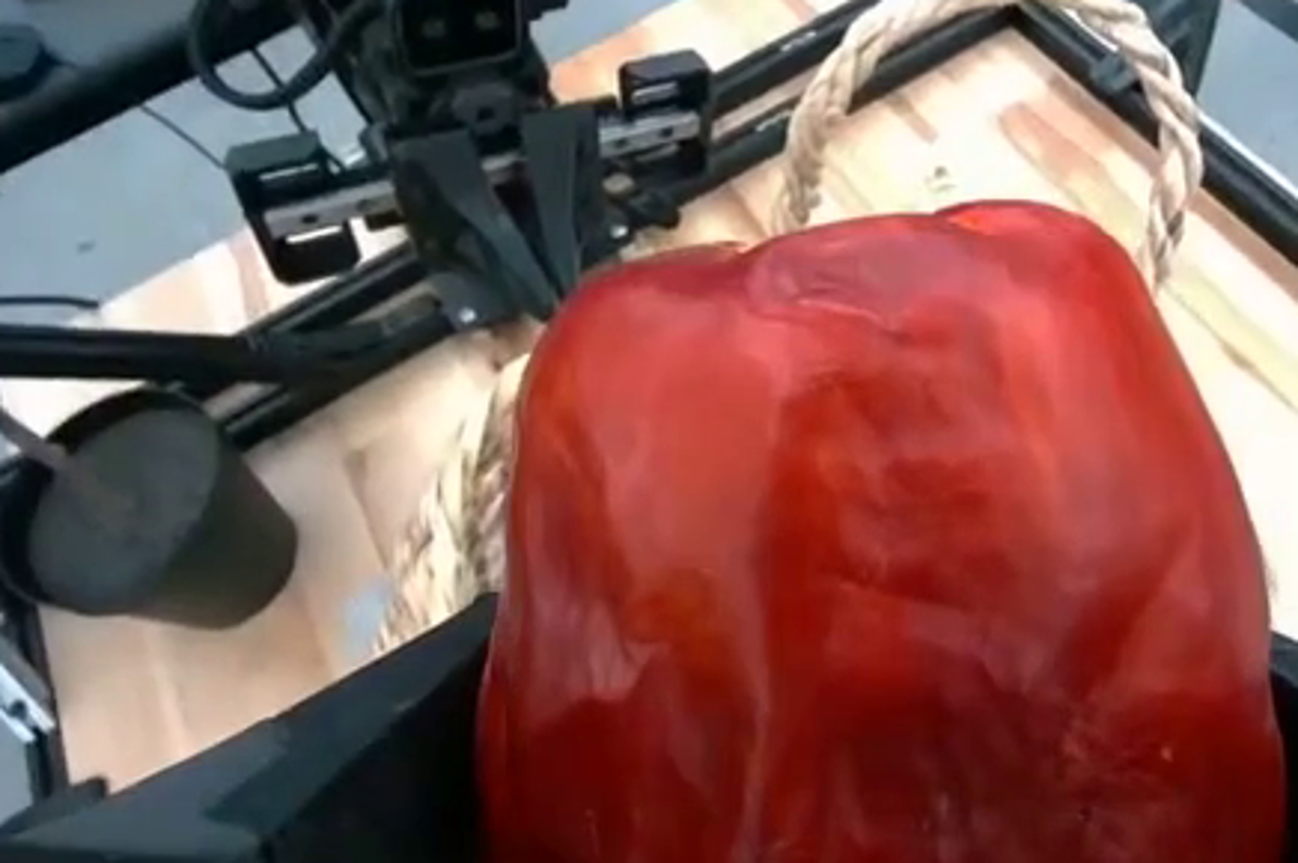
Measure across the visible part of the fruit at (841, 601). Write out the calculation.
Real size: about 6.3 cm
Opposite edges: (504, 601), (1266, 601)
Apparent size = 1266 - 504 = 762 px
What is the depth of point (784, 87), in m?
0.653
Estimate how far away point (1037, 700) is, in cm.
7.0
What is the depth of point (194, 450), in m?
0.485
